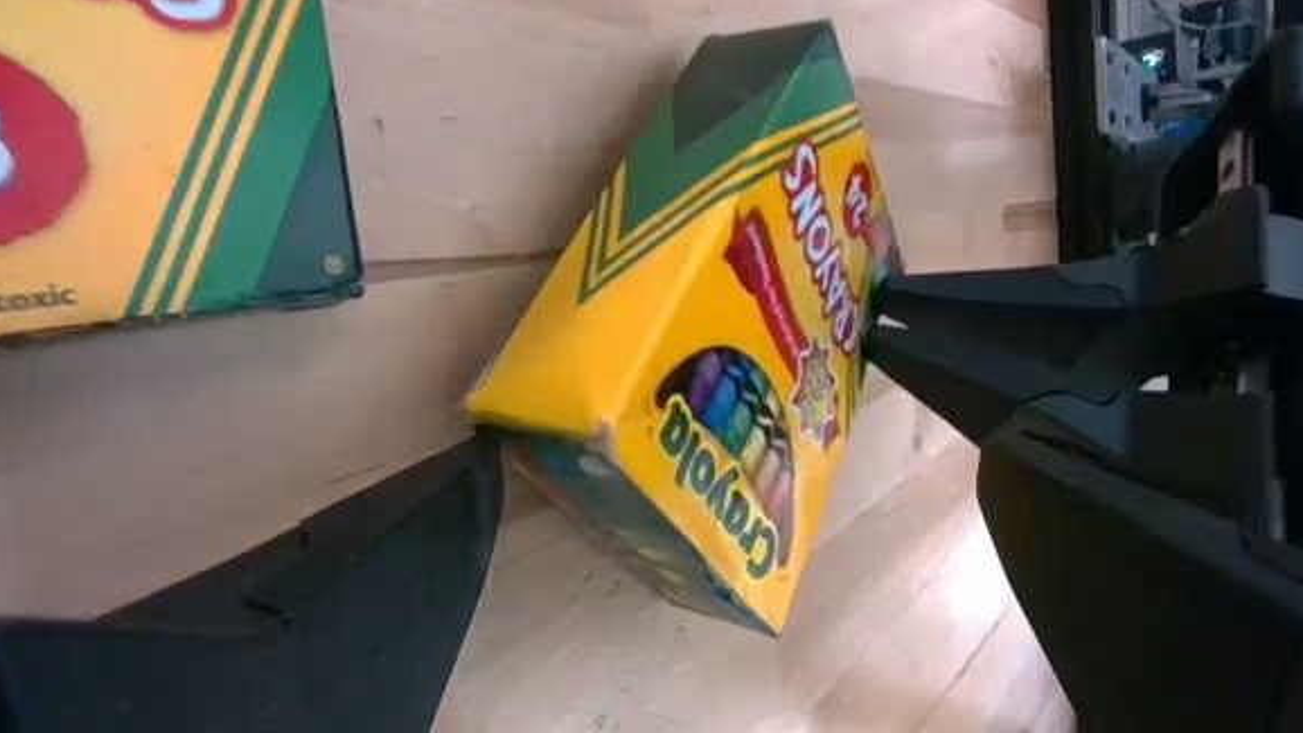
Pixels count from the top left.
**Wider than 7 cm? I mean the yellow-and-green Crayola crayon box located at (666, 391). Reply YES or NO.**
YES

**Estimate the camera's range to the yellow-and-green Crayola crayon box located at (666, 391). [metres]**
0.107 m.

